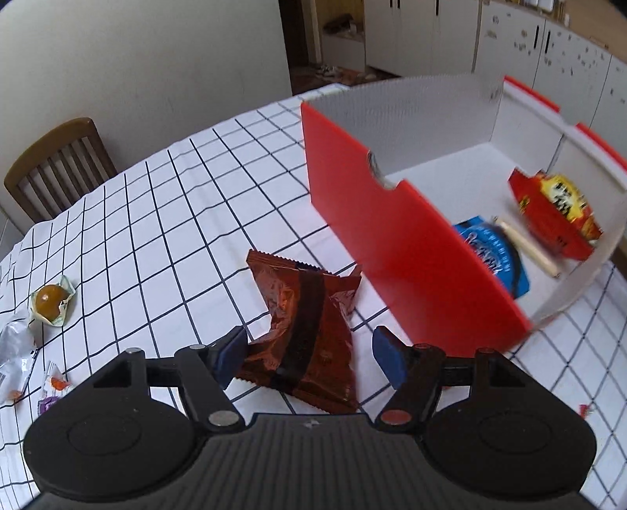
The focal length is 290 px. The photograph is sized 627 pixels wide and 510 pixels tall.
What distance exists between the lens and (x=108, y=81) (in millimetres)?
652

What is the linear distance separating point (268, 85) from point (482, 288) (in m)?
1.213

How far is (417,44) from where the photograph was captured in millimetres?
1522

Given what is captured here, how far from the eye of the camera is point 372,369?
18.6 cm

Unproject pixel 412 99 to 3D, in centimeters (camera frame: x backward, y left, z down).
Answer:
(-23.5, -9.5, -15.3)

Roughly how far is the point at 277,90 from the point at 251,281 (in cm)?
112.1

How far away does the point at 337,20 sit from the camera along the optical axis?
6.770 feet

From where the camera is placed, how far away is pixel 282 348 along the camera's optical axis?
5.46 inches

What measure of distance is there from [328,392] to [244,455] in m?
0.090

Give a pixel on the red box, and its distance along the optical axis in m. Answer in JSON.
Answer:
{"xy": [392, 243], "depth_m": 0.166}

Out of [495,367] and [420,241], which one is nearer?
[495,367]

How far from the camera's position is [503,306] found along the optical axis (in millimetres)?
95

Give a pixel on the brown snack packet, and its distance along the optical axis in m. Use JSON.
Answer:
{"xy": [310, 334], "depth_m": 0.141}

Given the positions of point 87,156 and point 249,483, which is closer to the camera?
point 249,483

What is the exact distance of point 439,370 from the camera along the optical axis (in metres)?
0.081

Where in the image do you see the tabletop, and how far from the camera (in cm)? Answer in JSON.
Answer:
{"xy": [165, 220], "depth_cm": 29.2}

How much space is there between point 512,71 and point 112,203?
190.7 cm

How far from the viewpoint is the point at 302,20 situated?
2144mm

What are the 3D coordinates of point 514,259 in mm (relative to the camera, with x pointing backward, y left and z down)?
(-177, -149, -2)

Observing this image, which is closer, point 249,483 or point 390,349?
point 249,483
